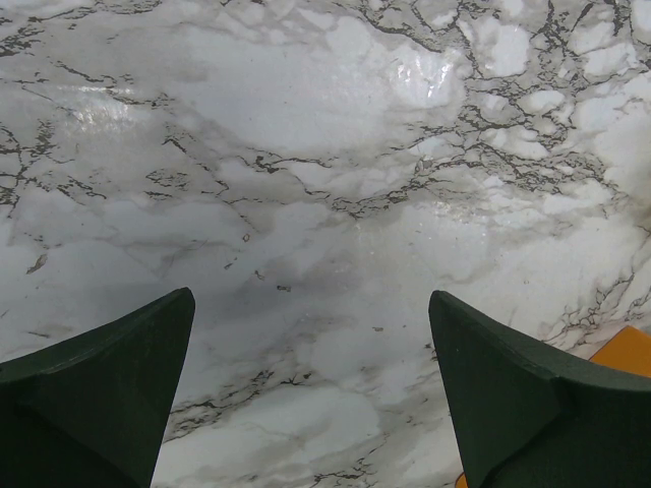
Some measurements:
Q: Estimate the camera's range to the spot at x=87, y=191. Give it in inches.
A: 5.5 inches
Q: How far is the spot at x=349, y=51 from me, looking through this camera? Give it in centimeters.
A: 15.4 centimeters
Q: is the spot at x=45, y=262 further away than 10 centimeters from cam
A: yep
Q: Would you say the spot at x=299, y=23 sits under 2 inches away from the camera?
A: nope
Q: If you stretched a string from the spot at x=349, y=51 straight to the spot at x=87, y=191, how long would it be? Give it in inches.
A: 4.3 inches
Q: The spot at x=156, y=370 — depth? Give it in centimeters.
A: 11.7 centimeters
